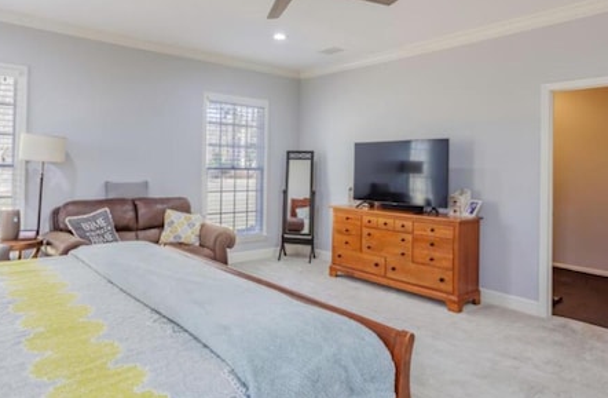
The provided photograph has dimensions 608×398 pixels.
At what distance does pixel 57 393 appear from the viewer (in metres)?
1.09

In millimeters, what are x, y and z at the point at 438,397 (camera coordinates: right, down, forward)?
(791, 1166, 2597)

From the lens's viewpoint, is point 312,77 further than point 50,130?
Yes

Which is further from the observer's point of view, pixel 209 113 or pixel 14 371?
pixel 209 113

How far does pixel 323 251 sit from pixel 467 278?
2.36m

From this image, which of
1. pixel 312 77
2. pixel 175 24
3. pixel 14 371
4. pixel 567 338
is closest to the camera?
pixel 14 371

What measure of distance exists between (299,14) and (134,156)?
255 centimetres

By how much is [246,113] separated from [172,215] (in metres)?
2.02

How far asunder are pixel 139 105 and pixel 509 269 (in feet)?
14.6

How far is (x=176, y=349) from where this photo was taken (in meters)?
1.37

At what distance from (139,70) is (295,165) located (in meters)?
2.53

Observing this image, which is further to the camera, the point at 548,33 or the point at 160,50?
the point at 160,50

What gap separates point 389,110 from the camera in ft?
17.3

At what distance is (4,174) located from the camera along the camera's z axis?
4099mm

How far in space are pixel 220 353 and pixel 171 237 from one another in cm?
345

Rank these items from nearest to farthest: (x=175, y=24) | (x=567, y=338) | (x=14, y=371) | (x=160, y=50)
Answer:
(x=14, y=371)
(x=567, y=338)
(x=175, y=24)
(x=160, y=50)

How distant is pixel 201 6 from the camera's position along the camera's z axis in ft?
12.2

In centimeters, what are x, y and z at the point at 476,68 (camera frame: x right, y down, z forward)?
(183, -139, 444)

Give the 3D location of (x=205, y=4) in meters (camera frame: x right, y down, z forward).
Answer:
(-0.89, -1.77, 3.68)

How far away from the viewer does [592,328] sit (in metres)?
3.79

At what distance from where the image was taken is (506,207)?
170 inches

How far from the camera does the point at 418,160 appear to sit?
4605mm

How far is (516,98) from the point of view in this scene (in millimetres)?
4174
